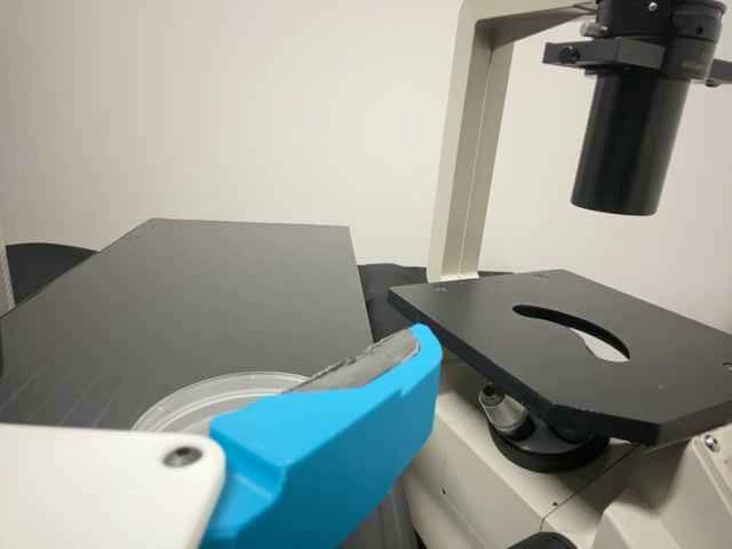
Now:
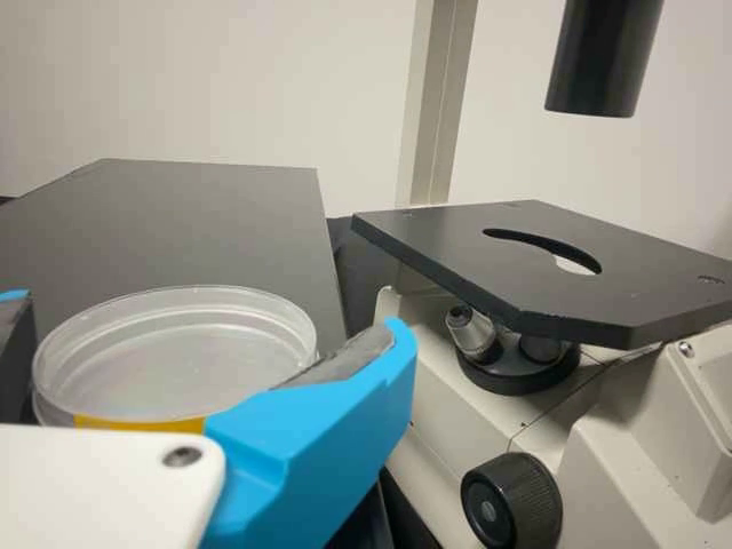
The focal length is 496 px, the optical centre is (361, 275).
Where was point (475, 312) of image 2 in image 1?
[508, 396]
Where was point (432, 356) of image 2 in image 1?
[465, 426]
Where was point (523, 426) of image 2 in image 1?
[555, 505]
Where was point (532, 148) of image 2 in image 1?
[558, 200]
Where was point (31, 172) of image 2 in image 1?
[79, 220]
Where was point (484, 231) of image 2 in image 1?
[513, 308]
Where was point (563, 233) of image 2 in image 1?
[591, 311]
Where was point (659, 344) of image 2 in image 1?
[686, 438]
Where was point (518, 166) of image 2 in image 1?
[545, 217]
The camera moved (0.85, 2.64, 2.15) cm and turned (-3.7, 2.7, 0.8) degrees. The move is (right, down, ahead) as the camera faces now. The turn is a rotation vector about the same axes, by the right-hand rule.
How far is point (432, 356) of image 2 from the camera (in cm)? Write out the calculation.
Same point in image 1: (465, 426)
Lens distortion: small
Without the rotation = (465, 426) rotated by (3.7, -2.7, -0.8) degrees = (441, 389)
Parallax in y = 389 − 356 = 33 px
Pixels from centre = 389 − 275 = 114 px
Depth = (focal length × move down − pixels from centre × move ahead) / parallax = (496 × 2.64 − 114 × 2.15) / 33 = (1309.44 − 245.1) / 33 = 1064.34 / 33 = 32.3 cm
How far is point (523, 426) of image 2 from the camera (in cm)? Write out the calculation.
Same point in image 1: (555, 505)
Lens distortion: small
Without the rotation = (555, 505) rotated by (3.7, -2.7, -0.8) degrees = (527, 461)
Parallax in y = 461 − 426 = 35 px
Pixels from centre = 461 − 275 = 186 px
Depth = (focal length × move down − pixels from centre × move ahead) / parallax = (496 × 2.64 − 186 × 2.15) / 35 = (1309.44 − 399.9) / 35 = 909.54 / 35 = 26.0 cm
